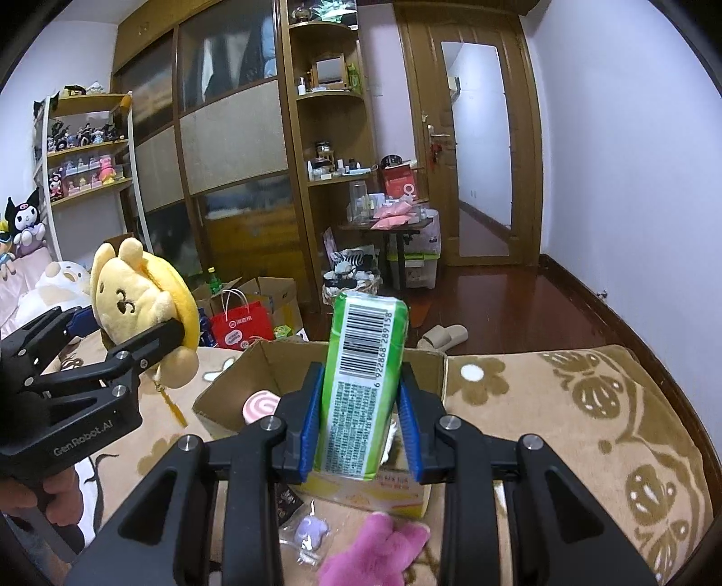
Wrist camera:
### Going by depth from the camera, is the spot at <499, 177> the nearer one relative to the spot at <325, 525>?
no

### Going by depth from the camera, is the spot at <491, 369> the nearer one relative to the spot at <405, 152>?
yes

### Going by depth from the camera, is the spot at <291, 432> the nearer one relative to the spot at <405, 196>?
yes

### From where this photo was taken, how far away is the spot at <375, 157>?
I'd estimate 137 cm.

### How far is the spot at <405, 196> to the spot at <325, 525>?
They're about 161 cm apart.

